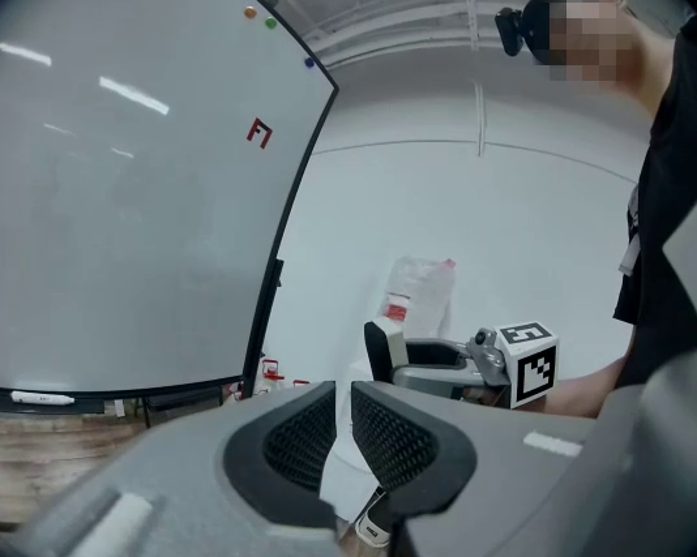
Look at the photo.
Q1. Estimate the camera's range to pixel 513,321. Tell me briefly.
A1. 29.3 inches, roughly.

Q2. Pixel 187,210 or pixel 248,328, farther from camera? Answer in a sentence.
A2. Pixel 248,328 is further away.

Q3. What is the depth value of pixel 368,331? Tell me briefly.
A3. Depth: 8.7 inches.

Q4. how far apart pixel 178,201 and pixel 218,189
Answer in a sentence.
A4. I'd say 3.1 inches.

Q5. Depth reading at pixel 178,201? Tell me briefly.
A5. 10.3 inches or so.

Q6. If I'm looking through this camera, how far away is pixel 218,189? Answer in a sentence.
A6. Pixel 218,189 sits about 12.4 inches away.

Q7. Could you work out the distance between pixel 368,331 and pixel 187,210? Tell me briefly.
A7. Best guess: 14.2 inches.

